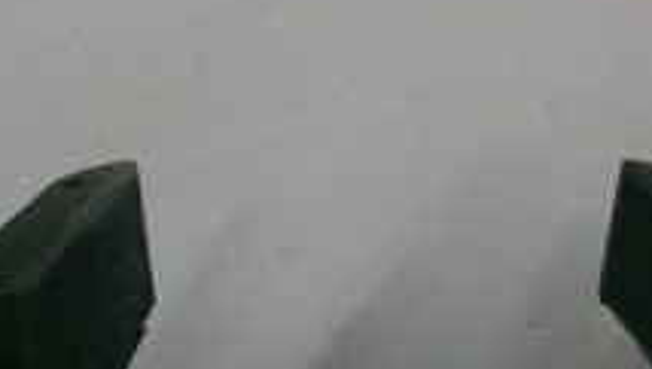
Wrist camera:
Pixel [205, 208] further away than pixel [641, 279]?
yes
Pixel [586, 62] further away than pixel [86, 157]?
no
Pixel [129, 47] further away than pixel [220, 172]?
yes
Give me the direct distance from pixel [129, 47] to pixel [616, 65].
about 12.0 centimetres
